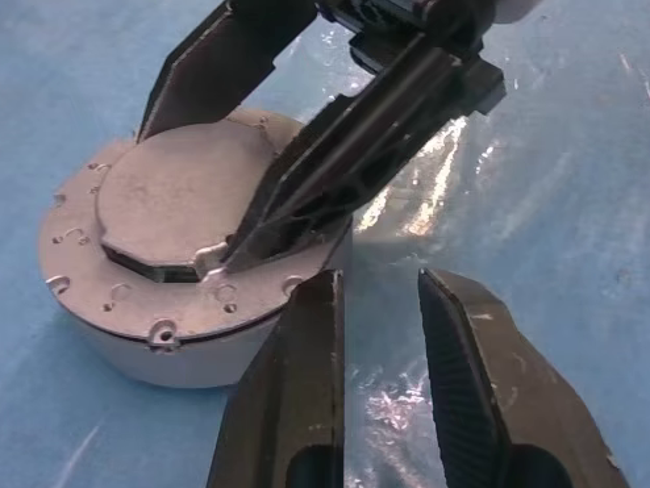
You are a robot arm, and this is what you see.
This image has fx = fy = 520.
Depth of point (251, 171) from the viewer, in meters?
about 0.153 m
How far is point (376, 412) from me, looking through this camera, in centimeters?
about 15.0 cm
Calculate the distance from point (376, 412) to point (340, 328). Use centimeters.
about 8.2 cm
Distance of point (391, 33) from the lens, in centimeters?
about 14.3 cm
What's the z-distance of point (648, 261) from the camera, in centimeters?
about 18.5 cm
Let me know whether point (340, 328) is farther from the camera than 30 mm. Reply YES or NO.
YES
